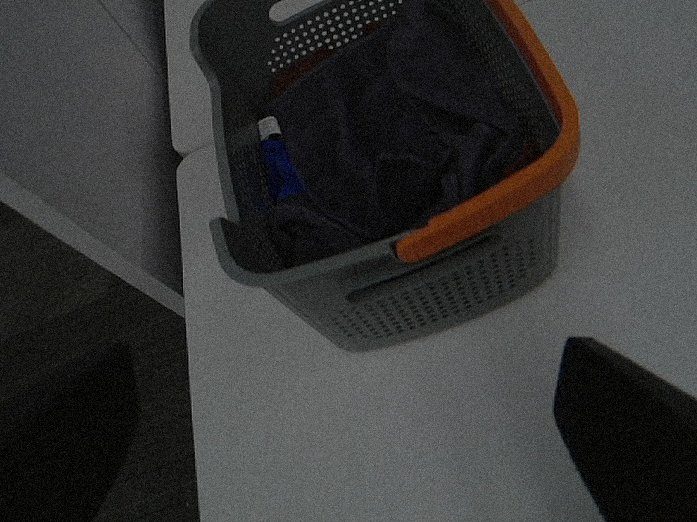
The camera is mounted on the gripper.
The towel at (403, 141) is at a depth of 567mm.
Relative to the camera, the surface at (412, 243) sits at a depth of 333mm.
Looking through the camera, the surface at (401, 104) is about 578mm away.
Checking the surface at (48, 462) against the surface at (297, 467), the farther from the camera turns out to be the surface at (297, 467).
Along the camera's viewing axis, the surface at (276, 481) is 484mm out.
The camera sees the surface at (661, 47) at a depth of 573mm.
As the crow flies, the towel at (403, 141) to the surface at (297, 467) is 334mm.
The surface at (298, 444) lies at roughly 493mm from the camera.
